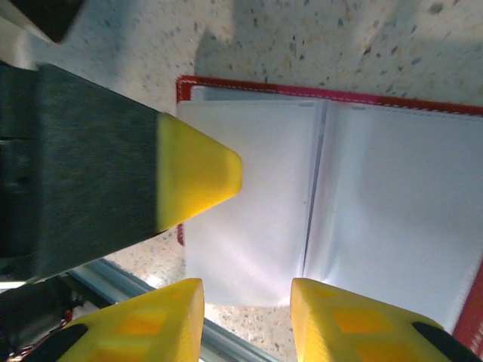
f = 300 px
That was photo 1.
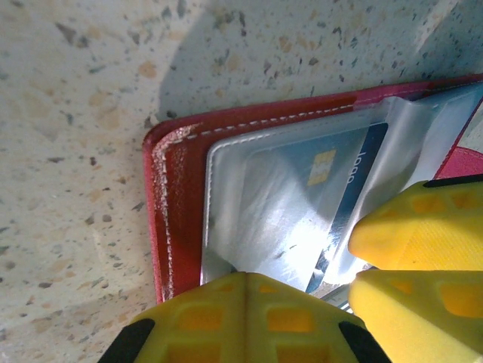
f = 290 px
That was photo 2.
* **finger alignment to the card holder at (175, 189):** 0.015 metres left; 0.043 metres up
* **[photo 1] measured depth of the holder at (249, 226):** 0.151 metres
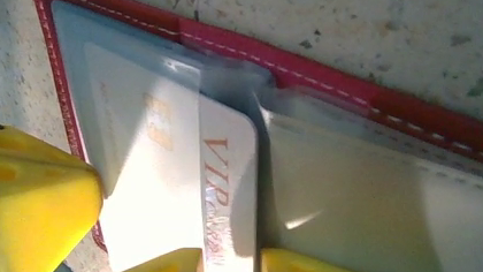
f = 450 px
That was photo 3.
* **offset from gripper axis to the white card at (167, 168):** 0.014 metres left; 0.016 metres up
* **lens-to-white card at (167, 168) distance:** 0.098 metres
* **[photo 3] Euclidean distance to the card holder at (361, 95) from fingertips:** 0.049 metres
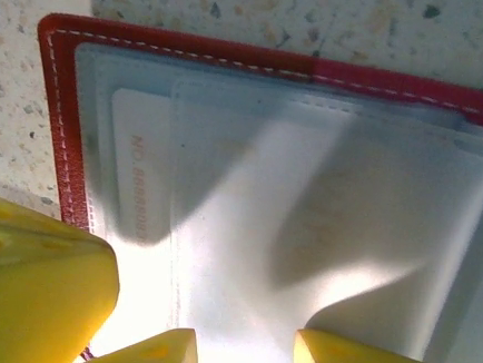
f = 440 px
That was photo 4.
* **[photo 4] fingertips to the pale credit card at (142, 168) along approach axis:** 0.020 metres
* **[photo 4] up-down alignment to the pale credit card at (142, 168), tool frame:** 0.034 metres up
